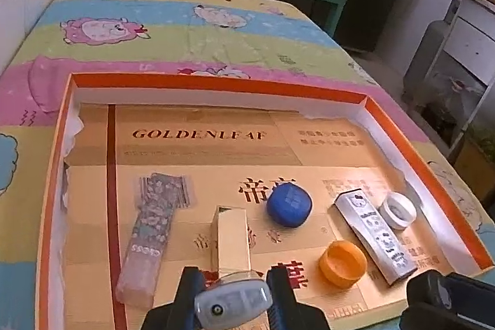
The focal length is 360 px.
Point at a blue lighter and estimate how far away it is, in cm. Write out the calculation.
Location: (231, 304)
Edge pixels: (222, 282), (243, 324)
Apparent span = sqrt((243 - 222)**2 + (324 - 282)**2) = 47 px
Physical span ~ 1.4 cm
Depth = focal length * physical span / apparent span = 360 * 1.4 / 47 = 10.7 cm
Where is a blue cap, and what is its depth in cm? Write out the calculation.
Location: (287, 204)
Edge pixels: (269, 194), (308, 217)
Apparent span = sqrt((308 - 269)**2 + (217 - 194)**2) = 45 px
Physical span ~ 3.0 cm
Depth = focal length * physical span / apparent span = 360 * 3.0 / 45 = 24.0 cm
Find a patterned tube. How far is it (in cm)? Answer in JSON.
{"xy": [150, 231], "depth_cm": 18.8}
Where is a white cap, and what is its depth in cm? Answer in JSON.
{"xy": [398, 212], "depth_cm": 26.9}
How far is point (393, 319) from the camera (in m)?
0.204
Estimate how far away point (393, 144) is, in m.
0.326
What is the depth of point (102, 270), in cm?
18.5
